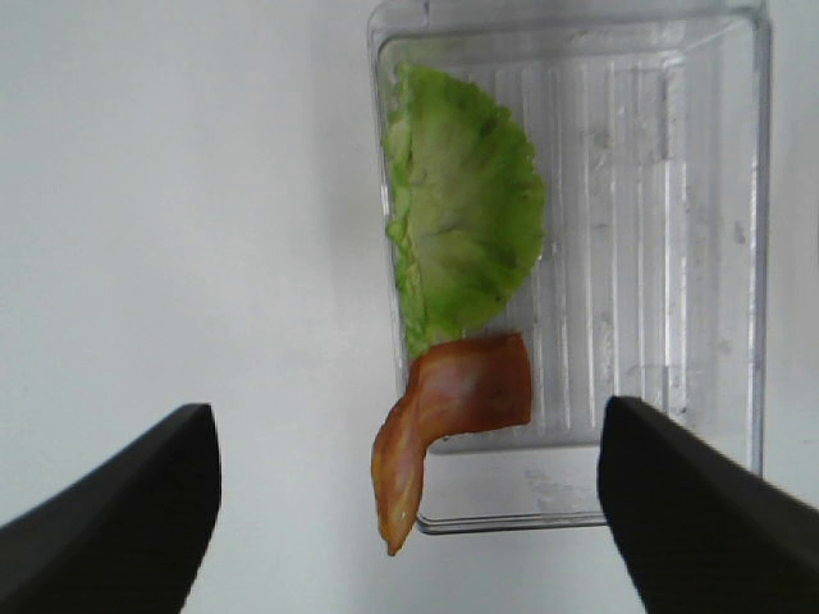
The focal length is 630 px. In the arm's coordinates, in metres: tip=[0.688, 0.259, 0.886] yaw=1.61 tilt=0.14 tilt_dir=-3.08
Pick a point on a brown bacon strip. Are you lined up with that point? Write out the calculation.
Brown bacon strip: at (449, 409)
Spot straight below the gripper: (402, 291)
Gap right in the image ≈ 0.023 m
Gap up in the image ≈ -0.062 m
Image right, in the arm's axes = (cos(yaw), sin(yaw)) = (cos(1.61), sin(1.61)) = (-0.039, 0.999)
Image up, in the arm's axes = (-sin(yaw), cos(yaw)) = (-0.999, -0.039)
Move = gap right × image right + gap up × image up = 0.023 × (-0.039, 0.999) + (-0.062) × (-0.999, -0.039) = (0.061, 0.025) m
New position = tip + move = (0.688, 0.259) + (0.061, 0.025) = (0.749, 0.284) m
Distance to move = √(0.061² + 0.025²) = 0.066 m
Lined up (within 0.02 m)? 0.066 ≥ 0.02, so no
